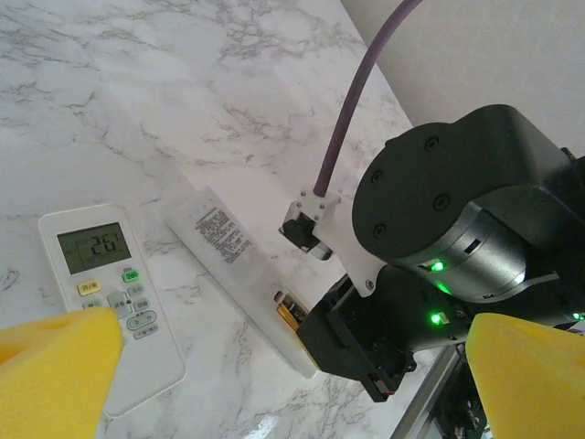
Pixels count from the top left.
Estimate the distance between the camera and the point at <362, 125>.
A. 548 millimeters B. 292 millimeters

A.

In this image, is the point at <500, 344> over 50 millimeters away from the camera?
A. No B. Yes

B.

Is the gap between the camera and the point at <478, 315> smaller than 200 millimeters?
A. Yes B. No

A.

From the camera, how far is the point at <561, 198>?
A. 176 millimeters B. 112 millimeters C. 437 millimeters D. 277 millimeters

B.

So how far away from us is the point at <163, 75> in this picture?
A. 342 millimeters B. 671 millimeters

A.

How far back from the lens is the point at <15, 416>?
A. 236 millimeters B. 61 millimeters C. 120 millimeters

B.

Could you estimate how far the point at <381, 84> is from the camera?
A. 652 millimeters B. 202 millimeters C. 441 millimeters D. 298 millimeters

A.

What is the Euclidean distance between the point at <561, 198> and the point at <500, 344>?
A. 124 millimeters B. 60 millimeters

B.

